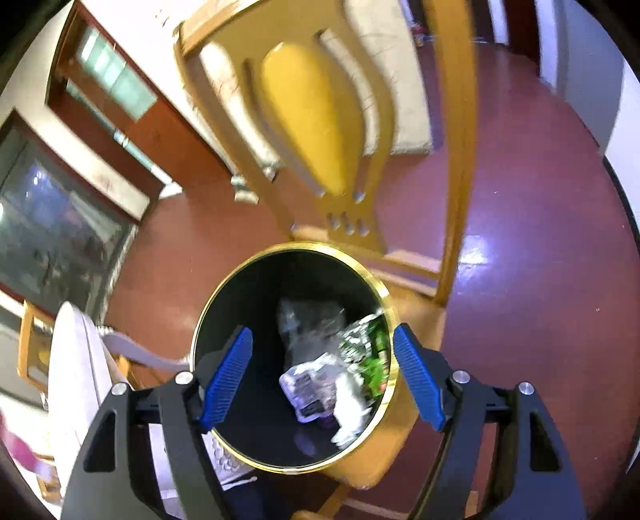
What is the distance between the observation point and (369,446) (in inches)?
13.07

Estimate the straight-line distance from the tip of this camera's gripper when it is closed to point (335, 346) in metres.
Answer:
0.225

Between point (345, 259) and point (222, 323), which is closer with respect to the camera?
point (345, 259)

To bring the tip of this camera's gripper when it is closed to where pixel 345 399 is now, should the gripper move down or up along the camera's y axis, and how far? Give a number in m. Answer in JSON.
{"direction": "down", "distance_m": 0.126}

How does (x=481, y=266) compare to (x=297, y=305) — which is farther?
(x=481, y=266)

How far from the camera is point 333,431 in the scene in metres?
0.278

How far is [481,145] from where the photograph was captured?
0.987 m

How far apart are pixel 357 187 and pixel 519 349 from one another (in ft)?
2.525

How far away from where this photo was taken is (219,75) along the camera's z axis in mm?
873

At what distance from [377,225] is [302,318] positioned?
18.6 cm

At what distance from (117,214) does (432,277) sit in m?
3.095

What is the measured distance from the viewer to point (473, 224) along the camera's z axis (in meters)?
0.851

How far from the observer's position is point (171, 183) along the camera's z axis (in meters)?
2.348

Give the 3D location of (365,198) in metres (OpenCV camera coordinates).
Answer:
(0.060, -0.093, 0.338)

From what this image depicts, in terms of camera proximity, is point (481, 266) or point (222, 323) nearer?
point (222, 323)

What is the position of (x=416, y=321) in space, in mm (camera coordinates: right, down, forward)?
(169, 105, 420)

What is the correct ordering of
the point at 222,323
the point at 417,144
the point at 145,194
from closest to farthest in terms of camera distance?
the point at 222,323 → the point at 417,144 → the point at 145,194

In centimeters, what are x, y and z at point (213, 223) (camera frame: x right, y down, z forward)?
(-75.5, -27.7, 153.4)

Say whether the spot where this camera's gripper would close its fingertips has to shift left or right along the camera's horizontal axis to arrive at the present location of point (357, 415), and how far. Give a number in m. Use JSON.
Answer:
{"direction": "right", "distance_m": 0.036}

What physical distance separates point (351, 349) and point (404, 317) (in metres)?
0.162

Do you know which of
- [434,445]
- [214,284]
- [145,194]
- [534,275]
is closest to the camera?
[434,445]

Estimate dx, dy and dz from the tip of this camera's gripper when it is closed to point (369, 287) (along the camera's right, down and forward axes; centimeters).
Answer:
(4.0, -1.6, 9.1)

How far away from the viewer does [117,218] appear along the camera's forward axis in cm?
206.4

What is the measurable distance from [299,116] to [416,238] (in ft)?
2.601

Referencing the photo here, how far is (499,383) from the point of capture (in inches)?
22.69

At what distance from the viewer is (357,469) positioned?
12.42 inches

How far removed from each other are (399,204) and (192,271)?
1.271m
